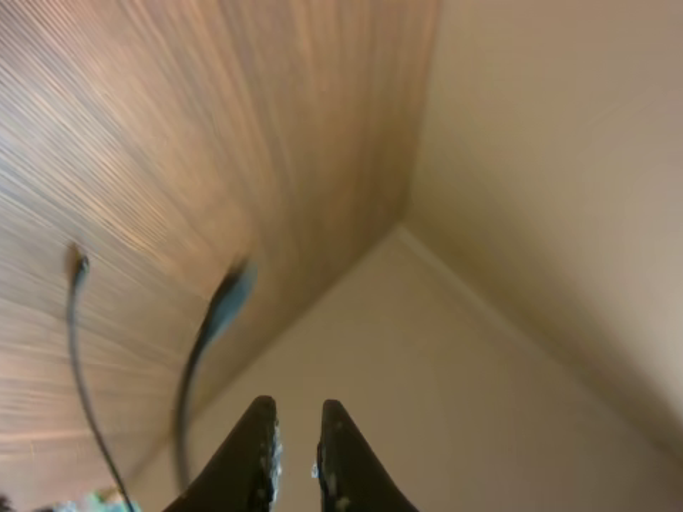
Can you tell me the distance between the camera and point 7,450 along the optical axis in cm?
45.0

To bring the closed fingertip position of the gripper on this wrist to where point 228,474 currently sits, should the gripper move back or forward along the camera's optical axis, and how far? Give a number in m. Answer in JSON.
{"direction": "back", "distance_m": 0.034}

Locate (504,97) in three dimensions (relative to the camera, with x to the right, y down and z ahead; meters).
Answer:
(0.175, -0.172, 0.515)

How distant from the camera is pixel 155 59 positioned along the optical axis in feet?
0.872

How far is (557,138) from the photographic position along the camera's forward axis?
50.0 centimetres

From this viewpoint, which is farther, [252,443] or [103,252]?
[103,252]

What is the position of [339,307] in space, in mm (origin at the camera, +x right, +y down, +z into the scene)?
(-7, 110, 977)

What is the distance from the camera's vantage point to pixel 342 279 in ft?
3.240

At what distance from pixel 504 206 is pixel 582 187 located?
15.3cm

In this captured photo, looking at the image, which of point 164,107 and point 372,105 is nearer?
point 164,107

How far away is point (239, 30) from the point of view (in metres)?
0.300

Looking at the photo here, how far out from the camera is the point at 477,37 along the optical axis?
47.8 cm

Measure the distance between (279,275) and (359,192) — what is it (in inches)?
6.67

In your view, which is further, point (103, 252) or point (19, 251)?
point (103, 252)

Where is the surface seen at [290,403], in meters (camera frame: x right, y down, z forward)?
(-0.104, 0.299, 0.928)

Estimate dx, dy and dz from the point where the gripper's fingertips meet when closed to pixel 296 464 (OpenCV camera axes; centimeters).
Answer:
(-8.0, 37.4, 80.0)

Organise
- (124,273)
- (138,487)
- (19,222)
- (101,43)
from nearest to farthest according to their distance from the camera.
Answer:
(101,43) → (19,222) → (124,273) → (138,487)

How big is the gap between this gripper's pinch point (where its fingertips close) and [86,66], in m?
0.234

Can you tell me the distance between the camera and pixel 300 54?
0.367 m

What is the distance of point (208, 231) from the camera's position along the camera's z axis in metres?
0.446

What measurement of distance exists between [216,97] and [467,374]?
769mm

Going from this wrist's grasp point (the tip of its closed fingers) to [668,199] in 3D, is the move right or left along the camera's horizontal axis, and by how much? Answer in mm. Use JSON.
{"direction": "right", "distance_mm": 313}

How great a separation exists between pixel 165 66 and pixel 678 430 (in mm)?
909

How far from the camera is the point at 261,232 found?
0.536 metres

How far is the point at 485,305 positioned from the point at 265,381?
478 mm

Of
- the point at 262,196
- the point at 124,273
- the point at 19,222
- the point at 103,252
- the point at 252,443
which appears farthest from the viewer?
the point at 262,196

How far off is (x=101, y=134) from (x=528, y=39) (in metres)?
0.377
